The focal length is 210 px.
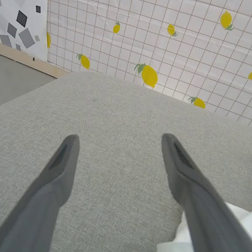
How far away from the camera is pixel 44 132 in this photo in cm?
28.6

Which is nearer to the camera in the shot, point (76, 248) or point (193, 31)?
point (76, 248)

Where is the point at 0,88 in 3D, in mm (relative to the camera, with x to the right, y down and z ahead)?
(-618, -186, 983)

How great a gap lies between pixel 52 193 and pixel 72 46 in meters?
1.06

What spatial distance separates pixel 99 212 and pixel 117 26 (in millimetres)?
874

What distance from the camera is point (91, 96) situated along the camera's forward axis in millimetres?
393

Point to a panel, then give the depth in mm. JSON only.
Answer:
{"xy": [202, 44], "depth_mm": 832}

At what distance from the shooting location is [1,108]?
0.32 metres

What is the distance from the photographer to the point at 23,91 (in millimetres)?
1000

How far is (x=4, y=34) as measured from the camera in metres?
1.14

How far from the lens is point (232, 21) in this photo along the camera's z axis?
76.5cm

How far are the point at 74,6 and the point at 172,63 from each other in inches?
20.06

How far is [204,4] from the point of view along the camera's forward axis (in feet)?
2.52

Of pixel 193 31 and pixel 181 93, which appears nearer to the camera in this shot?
pixel 193 31

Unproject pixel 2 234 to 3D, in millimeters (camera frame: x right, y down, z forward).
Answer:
(-37, 33, 59)

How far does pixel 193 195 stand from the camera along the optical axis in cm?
7.5

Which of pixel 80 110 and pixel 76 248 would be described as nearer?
pixel 76 248

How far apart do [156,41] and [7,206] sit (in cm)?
85.1
